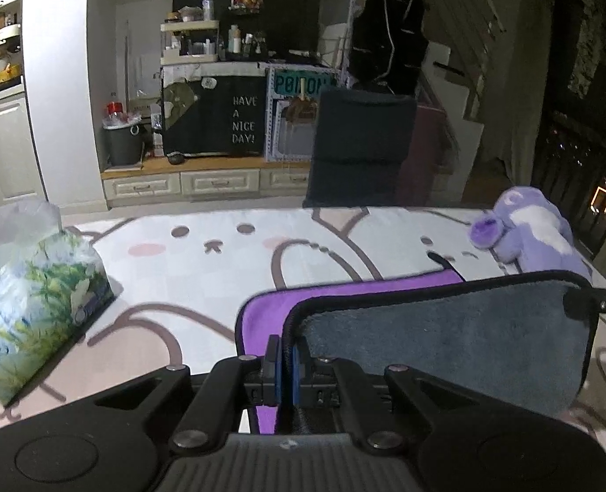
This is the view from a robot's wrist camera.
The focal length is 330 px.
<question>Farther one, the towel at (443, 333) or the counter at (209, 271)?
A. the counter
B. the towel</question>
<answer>A</answer>
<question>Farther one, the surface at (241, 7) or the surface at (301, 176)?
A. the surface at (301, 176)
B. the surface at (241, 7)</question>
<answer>A</answer>
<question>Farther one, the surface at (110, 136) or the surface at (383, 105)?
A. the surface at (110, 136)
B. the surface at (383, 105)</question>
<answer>A</answer>
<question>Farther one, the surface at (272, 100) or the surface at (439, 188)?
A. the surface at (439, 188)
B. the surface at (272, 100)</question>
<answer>A</answer>
